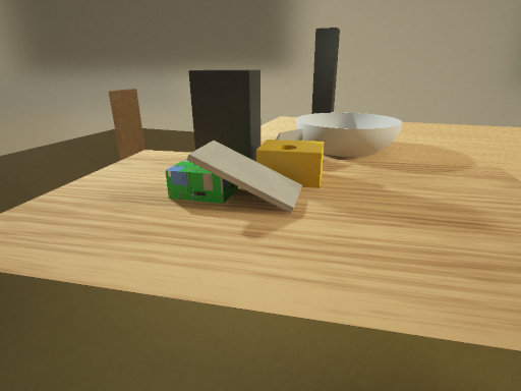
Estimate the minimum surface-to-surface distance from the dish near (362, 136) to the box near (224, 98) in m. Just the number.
0.072
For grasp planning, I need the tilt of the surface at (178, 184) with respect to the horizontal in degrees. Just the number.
90
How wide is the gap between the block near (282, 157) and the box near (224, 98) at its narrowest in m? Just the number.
0.015
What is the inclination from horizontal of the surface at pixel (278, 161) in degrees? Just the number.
90
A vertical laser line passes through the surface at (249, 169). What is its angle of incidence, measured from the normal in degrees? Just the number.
24
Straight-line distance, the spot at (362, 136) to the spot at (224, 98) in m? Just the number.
0.176
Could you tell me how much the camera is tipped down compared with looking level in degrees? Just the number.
22
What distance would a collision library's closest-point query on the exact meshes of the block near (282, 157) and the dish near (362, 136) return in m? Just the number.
0.052
